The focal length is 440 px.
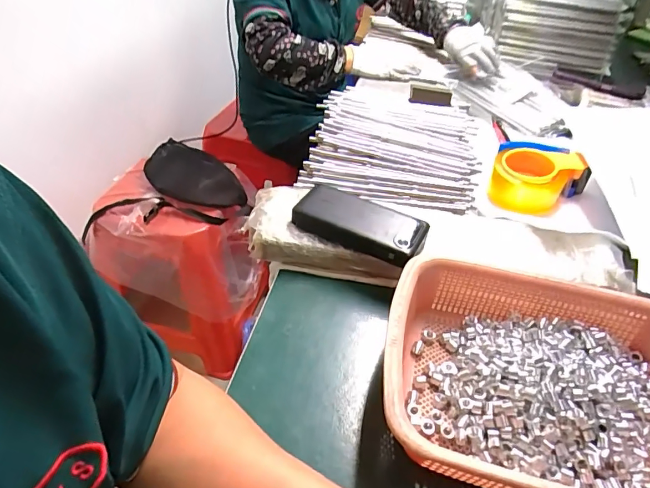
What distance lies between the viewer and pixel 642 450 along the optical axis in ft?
1.246

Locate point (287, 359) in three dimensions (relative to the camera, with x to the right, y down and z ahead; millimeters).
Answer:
(-38, 116, 441)

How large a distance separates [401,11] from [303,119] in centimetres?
35.4

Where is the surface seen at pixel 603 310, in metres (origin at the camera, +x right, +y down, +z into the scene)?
(0.285, 0.068, 0.446)

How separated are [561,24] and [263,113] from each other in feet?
2.304

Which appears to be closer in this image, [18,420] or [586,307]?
[18,420]

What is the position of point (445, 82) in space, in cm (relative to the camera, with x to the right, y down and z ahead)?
(26.4, -35.6, 96.3)

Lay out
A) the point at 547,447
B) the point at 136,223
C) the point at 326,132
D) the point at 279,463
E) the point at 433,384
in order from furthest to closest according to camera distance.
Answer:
the point at 136,223 → the point at 326,132 → the point at 433,384 → the point at 547,447 → the point at 279,463

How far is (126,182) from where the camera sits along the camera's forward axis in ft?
3.310

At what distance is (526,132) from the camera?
2.666 ft

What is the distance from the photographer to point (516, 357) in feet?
1.351

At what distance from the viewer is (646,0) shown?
1.354 metres

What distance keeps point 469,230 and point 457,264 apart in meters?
0.134

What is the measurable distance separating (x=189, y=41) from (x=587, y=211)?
93.4cm

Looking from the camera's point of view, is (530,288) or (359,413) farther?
(530,288)

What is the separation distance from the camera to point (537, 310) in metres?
0.462

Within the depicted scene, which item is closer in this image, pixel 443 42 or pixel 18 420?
pixel 18 420

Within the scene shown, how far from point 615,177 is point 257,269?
2.771 feet

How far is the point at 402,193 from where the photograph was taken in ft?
1.940

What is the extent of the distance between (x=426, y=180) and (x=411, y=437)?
373mm

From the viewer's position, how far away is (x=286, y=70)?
87.9 cm

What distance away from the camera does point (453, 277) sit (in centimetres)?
46.0

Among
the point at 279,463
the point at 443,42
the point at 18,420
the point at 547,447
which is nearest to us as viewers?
the point at 18,420
